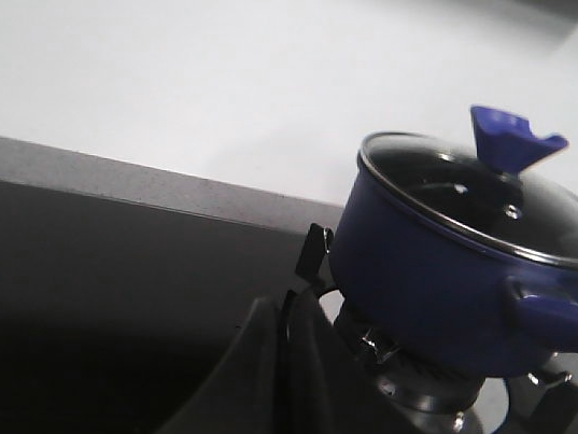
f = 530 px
> Is the knob @ (513, 141) or the spot at pixel (234, 61) the nearer one? Tell me briefly.
Pretty sure it's the knob @ (513, 141).
> How much distance separates the camera from the spot at pixel (368, 237)? Tell me briefly.
The depth is 318 millimeters.
> Quick one: depth of the spot at pixel (346, 394)? Tell me briefly.
It's roughly 69 millimeters from the lens.
> Where along the depth axis is the spot at pixel (241, 341), counting from the camera? Tell me briefly.
It's 87 millimeters away.
